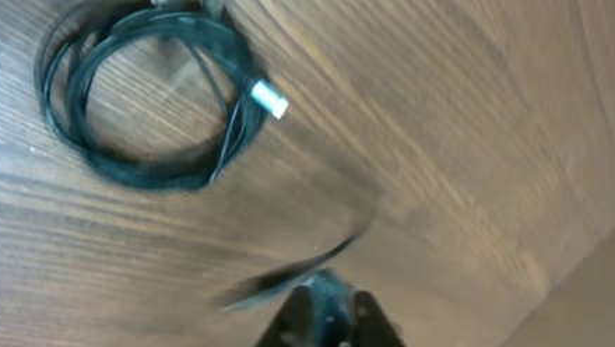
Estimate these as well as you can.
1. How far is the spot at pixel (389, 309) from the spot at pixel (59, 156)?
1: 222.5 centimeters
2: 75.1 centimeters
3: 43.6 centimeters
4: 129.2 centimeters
3: 43.6 centimeters
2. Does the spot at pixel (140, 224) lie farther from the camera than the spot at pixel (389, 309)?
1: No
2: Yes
1: No
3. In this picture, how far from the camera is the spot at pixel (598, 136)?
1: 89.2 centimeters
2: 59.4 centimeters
2: 59.4 centimeters
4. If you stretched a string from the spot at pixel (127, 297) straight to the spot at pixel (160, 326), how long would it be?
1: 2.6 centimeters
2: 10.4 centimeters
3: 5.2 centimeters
3: 5.2 centimeters
